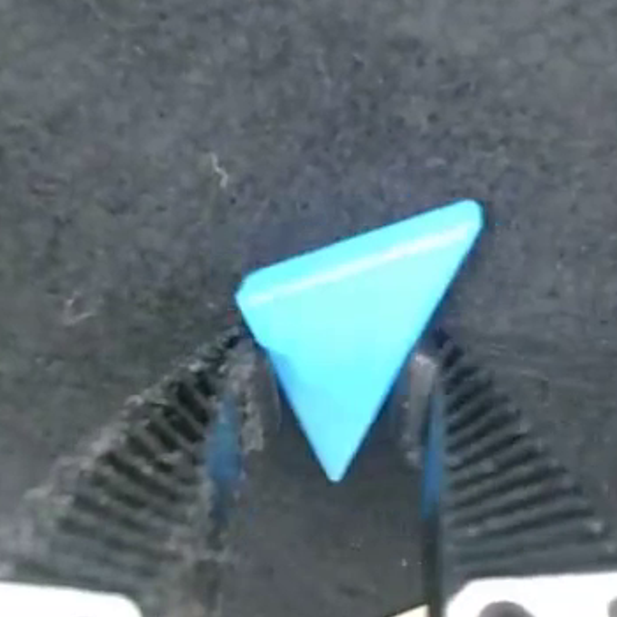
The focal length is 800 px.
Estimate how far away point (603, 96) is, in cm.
11.2
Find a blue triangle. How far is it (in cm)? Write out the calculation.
Pixel: (341, 314)
Edges: (271, 266), (413, 346)
Apparent span = sqrt((413 - 271)^2 + (346 - 266)^2) = 163 px
True span: about 2.4 cm
Distance from the camera = focal length * true span / apparent span = 800 * 2.4 / 163 = 11.8 cm
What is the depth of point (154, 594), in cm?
7.9
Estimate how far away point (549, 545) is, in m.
0.09
